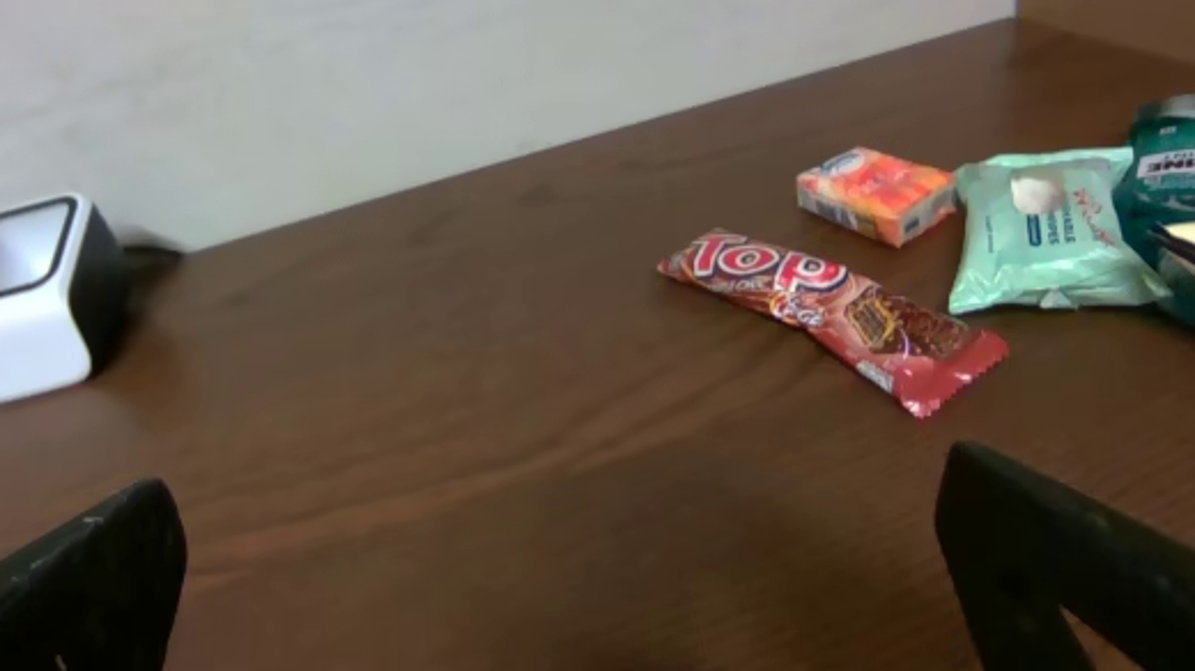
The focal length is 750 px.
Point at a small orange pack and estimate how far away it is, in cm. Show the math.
Pixel: (874, 194)
Edges: (801, 174), (946, 217)
Apparent size = √((946 − 801)² + (217 − 174)²) = 151 px
Physical size ≈ 8.2 cm
Distance from the camera = focal length × physical size ÷ apparent size = 750 × 8.2 ÷ 151 = 40.7 cm
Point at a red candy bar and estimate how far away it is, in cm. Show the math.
Pixel: (835, 315)
Edges: (680, 250), (971, 382)
Apparent size = √((971 − 680)² + (382 − 250)²) = 320 px
Physical size ≈ 15.9 cm
Distance from the camera = focal length × physical size ÷ apparent size = 750 × 15.9 ÷ 320 = 37.3 cm
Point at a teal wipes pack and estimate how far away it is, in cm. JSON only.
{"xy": [1044, 230], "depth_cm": 33.6}
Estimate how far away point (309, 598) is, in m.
0.29
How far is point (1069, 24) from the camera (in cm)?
59.3
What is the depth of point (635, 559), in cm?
27.7
